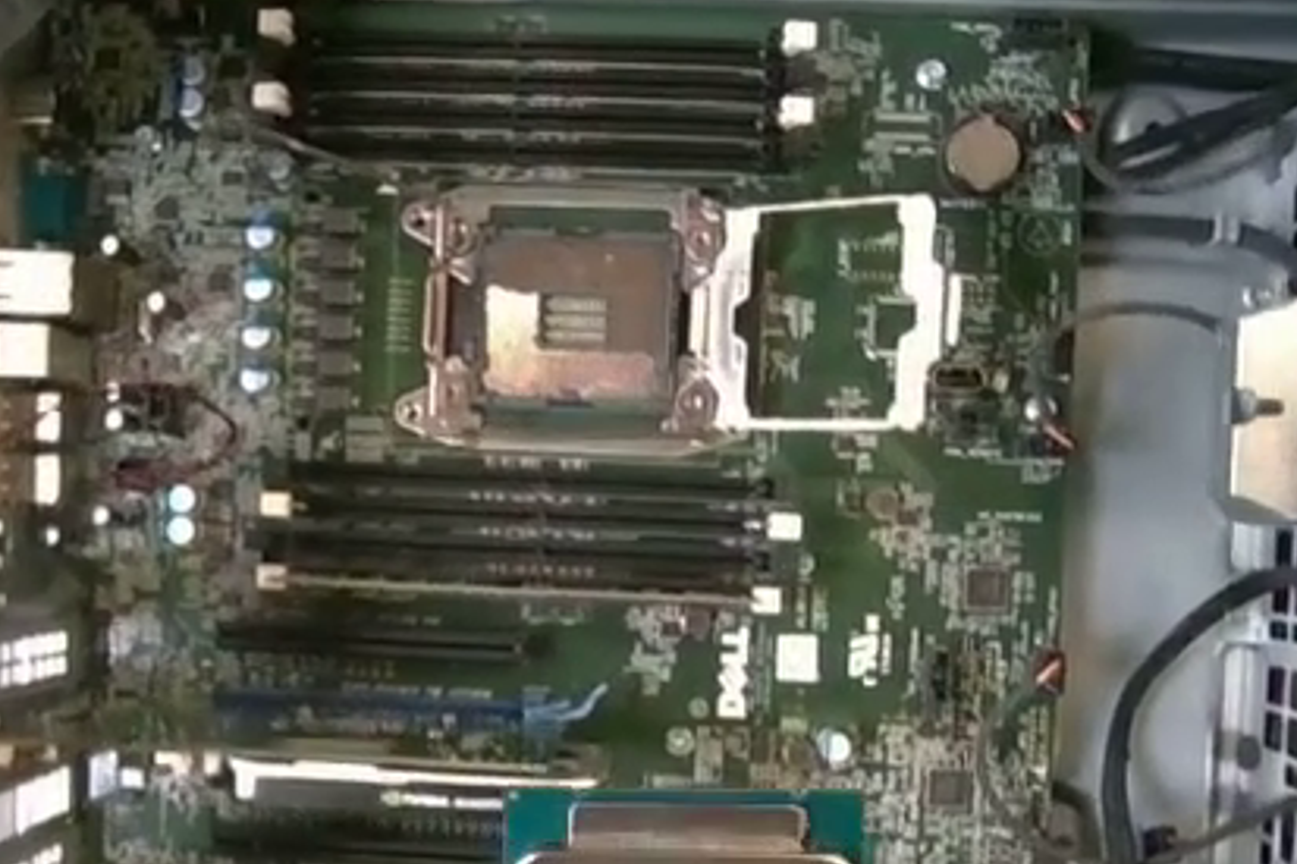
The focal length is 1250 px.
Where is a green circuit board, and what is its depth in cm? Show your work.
Position in the image: (601, 579)
Edge pixels: (95, 521), (1059, 521)
Apparent size = 1059 − 95 = 964 px
Real size ≈ 27.9 cm
Depth = focal length × real size / apparent size = 1250 × 27.9 / 964 = 36.2 cm
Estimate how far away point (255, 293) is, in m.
0.36
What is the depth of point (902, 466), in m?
0.36
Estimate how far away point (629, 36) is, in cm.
35.6
